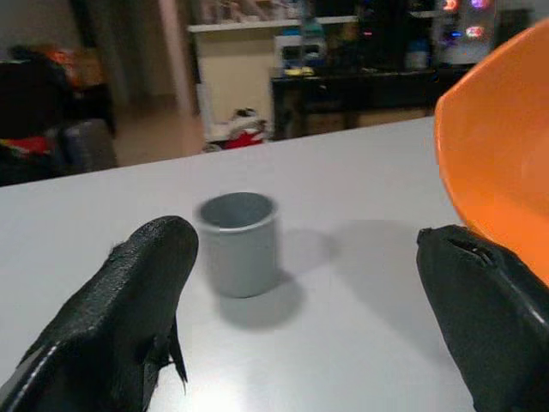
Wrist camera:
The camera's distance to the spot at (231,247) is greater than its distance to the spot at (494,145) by 77 millimetres.
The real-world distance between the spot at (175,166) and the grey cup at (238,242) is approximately 467 millimetres.
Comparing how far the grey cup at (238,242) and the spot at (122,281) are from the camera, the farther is the grey cup at (238,242).
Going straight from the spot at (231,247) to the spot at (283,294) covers 71 millimetres.
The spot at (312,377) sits 243 millimetres from the camera.
